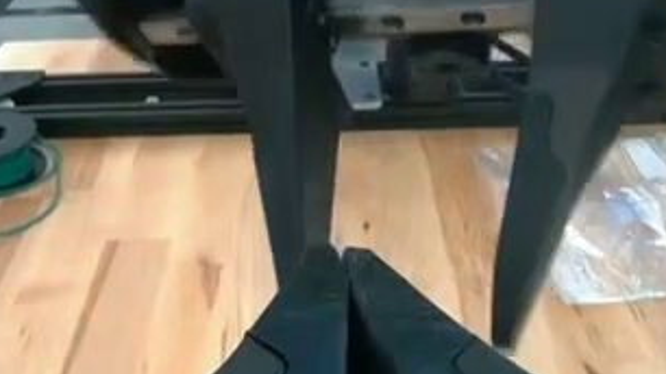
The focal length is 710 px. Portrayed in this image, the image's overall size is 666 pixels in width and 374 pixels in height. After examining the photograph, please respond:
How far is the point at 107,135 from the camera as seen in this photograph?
55.8 centimetres

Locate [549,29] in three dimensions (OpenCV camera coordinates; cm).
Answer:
(4.4, -3.2, 14.7)

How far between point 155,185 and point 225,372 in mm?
457

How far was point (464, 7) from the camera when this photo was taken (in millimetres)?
173

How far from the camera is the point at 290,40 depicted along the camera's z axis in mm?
163

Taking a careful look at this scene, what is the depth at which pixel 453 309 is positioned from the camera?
410mm

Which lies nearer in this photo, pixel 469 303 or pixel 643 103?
pixel 643 103

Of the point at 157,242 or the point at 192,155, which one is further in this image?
the point at 192,155

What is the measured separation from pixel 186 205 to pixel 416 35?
0.320 m

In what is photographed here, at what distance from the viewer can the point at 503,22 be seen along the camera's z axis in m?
0.175

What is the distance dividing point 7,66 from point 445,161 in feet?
1.388

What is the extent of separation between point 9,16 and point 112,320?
270.1 centimetres

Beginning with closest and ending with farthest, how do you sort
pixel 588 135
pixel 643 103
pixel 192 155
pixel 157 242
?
pixel 588 135 → pixel 643 103 → pixel 157 242 → pixel 192 155

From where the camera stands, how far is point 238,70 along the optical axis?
0.166m

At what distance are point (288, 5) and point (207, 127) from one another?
40.5cm

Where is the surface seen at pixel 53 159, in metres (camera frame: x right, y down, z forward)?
(-0.216, -0.021, 0.529)

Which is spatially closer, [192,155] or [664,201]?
[664,201]

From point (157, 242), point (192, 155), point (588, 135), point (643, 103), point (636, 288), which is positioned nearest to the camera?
point (588, 135)

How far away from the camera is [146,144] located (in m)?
0.549

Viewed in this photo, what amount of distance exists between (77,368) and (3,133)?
225 mm

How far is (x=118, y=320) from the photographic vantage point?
0.403 m

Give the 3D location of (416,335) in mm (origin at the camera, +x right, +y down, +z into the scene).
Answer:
(9, 16, 76)

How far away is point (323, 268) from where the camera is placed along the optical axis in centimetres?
9.7
